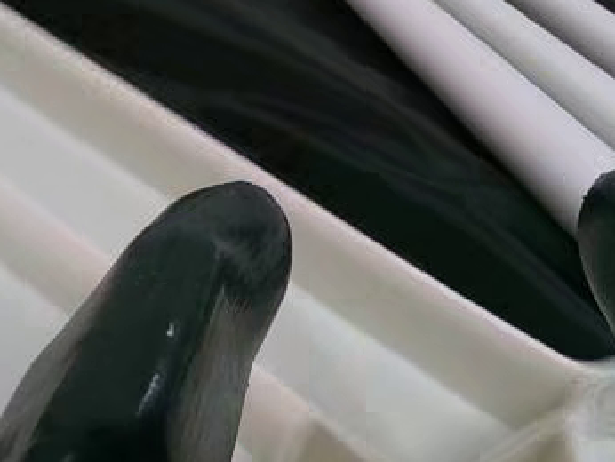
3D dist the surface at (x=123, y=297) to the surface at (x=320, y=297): 146 mm
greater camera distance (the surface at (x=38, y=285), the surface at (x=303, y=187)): the surface at (x=303, y=187)
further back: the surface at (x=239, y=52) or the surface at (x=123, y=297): the surface at (x=239, y=52)
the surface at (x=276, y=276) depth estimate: 96 mm
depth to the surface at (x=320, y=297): 213 mm
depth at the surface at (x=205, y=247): 76 mm
